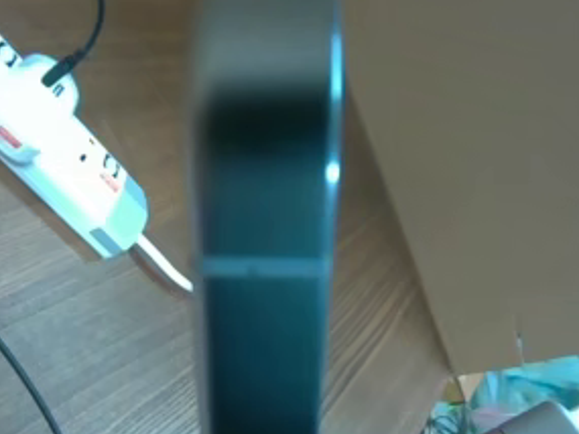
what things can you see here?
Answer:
white power strip, cables, dark blurry object, brown board, wood-look surface
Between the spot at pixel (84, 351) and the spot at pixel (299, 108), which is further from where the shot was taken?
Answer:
The spot at pixel (84, 351)
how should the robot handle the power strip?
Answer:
keep it dry and move it gently without tugging on the cords plugged into it.
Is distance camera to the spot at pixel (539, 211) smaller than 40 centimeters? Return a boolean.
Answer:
False
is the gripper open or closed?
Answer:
i can't tell, since no clear pair of gripper fingers is visible in this view.
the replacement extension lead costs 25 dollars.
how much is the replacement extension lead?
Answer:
it costs 25 dollars.
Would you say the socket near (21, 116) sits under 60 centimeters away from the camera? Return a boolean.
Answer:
True
